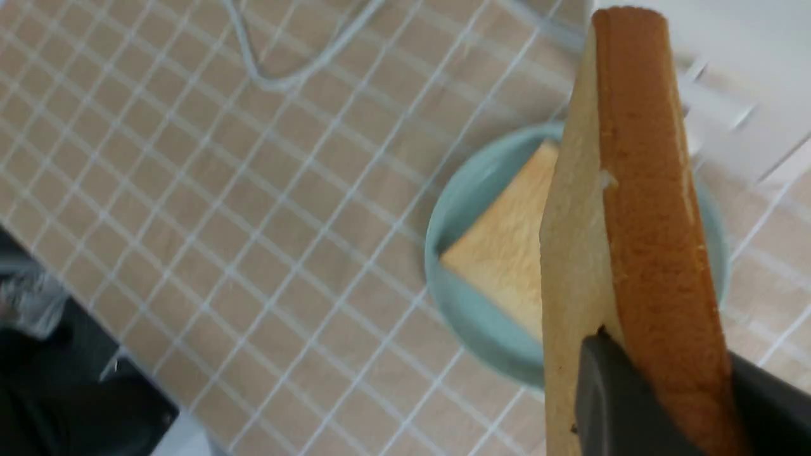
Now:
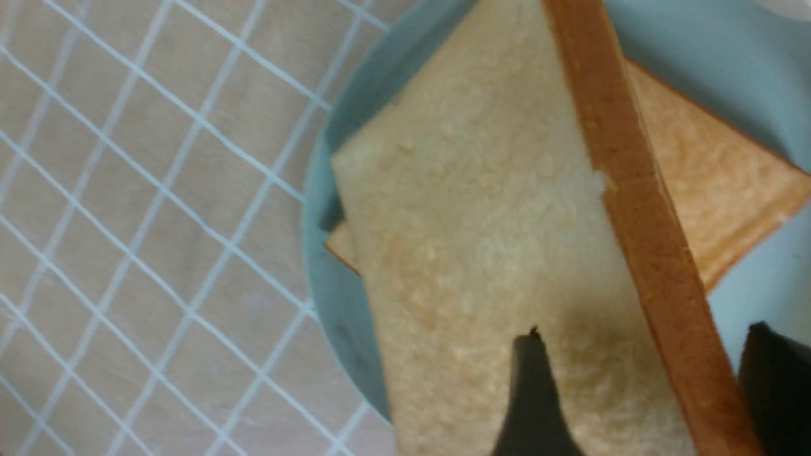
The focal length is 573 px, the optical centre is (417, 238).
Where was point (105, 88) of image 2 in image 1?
[288, 163]
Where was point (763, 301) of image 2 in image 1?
hidden
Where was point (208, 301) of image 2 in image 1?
[351, 297]
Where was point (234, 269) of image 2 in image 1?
[369, 278]
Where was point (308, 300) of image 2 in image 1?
[420, 294]
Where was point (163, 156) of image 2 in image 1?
[326, 207]
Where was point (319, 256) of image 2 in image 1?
[434, 266]
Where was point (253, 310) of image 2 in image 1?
[381, 302]
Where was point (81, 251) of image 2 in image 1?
[260, 264]
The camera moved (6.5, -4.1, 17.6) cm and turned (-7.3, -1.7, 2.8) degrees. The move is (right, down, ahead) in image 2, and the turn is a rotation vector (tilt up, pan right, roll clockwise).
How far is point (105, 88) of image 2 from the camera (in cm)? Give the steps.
In image 1: (288, 163)
Lens distortion: small
Without the rotation = (288, 163) rotated by (7.3, 1.7, -2.8) degrees = (297, 94)
Parallax in x = 297 − 105 = 192 px
Pixels from centre = 297 − 417 = -120 px
Depth = (focal length × move right − pixels from centre × move ahead) ÷ parallax = (573 × 6.5 − (-120) × 17.6) ÷ 192 = (3724.5 − (-2112)) ÷ 192 = 5836.5 ÷ 192 = 30.4 cm
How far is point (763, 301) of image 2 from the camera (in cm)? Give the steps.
In image 1: hidden, so can't triangulate
Estimated depth ≈ 18.5 cm
